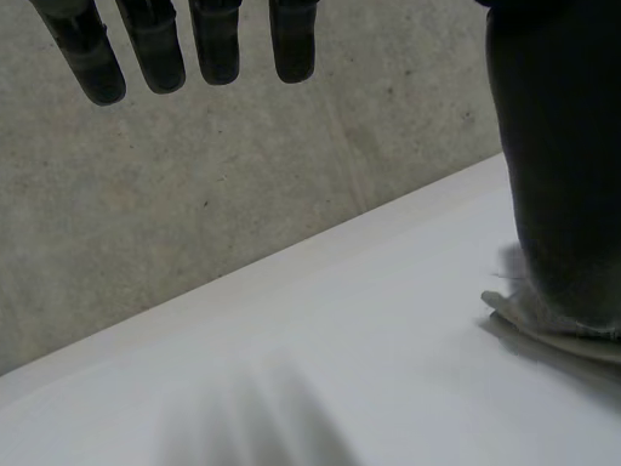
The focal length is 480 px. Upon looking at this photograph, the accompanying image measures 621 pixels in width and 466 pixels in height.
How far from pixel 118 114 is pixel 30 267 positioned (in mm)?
218

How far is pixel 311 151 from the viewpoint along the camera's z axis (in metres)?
0.67

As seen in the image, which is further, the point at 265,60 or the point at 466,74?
the point at 466,74

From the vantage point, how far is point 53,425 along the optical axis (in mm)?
412

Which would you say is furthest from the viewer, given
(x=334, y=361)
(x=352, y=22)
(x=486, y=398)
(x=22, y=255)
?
(x=352, y=22)

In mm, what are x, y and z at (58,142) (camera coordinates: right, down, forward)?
(-308, -111, 574)

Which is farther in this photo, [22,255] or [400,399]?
[22,255]

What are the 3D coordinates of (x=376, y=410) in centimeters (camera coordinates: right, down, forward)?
(4.0, 10.8, 29.1)

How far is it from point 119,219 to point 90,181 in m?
0.06

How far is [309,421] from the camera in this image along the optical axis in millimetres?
304

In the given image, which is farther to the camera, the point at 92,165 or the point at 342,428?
the point at 92,165

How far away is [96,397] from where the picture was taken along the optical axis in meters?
0.44

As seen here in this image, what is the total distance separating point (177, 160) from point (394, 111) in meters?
0.32

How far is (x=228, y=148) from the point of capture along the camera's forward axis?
2.084 feet

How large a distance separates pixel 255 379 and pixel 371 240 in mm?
258

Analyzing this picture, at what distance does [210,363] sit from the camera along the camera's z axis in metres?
0.42

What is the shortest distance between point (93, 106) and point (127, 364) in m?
0.32

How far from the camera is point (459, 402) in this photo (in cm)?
26.9

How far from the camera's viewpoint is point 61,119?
571mm

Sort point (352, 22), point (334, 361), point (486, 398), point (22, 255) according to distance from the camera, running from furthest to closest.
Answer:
point (352, 22)
point (22, 255)
point (334, 361)
point (486, 398)

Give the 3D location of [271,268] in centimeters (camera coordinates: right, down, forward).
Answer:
(-5.0, 4.5, 60.8)

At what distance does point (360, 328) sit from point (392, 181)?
365 mm

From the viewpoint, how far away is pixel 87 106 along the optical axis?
0.58 meters
